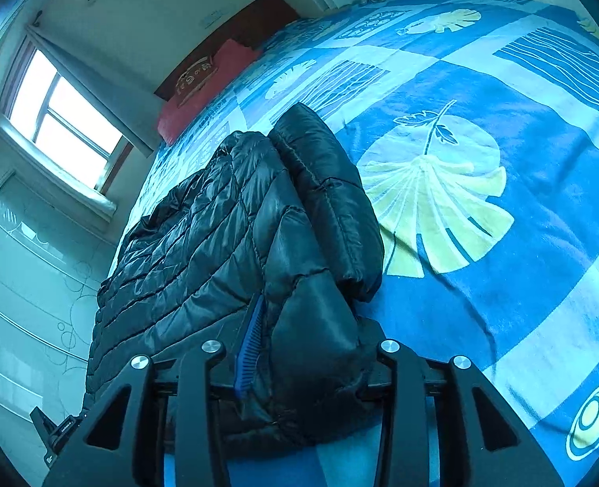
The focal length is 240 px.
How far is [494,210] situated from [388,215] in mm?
63

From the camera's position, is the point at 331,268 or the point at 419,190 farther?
the point at 419,190

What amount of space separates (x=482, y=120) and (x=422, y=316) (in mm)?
136

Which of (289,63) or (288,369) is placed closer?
(288,369)

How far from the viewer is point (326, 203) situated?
0.387 feet

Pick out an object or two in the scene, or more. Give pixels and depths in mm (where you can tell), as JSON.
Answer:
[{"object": "window", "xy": [66, 116]}, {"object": "jacket", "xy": [208, 238], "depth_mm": 175}]

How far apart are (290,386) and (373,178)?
13.5 cm

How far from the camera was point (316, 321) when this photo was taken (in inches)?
3.41

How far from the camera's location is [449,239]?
105 mm

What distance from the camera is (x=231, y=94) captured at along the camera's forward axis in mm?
757

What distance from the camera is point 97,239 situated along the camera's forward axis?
1964mm

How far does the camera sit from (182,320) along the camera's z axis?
15.1 cm

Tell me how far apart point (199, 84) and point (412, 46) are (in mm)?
1357

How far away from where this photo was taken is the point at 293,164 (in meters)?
0.15

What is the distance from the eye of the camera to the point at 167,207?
292 millimetres

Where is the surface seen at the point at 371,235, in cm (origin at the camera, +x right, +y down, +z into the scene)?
(3.2, -0.4, 10.7)

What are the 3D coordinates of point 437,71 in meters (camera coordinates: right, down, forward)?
(0.128, -0.161, 0.160)

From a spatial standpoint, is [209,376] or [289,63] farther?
[289,63]
